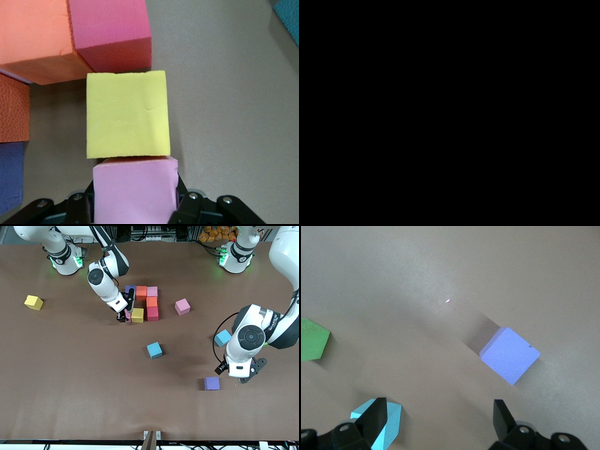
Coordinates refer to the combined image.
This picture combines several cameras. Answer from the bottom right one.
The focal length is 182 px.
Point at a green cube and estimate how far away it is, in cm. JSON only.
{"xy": [312, 345], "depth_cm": 32.8}
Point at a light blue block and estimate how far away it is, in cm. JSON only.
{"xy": [392, 424], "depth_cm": 31.2}
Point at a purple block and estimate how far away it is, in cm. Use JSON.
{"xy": [509, 355], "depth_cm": 25.1}
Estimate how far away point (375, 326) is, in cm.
34.2
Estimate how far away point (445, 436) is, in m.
0.332
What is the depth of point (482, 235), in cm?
30.8
